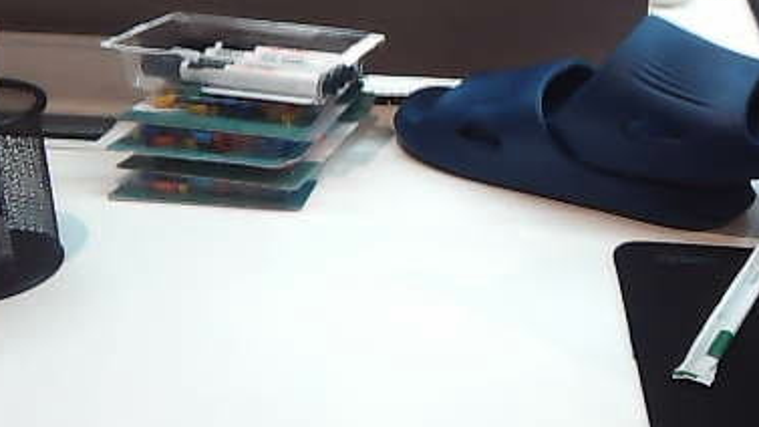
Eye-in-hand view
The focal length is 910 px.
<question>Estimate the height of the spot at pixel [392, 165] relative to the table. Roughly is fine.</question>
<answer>0 centimetres</answer>
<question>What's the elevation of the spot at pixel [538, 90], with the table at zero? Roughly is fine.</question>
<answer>7 centimetres</answer>
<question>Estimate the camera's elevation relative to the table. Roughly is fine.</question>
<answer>27 centimetres</answer>
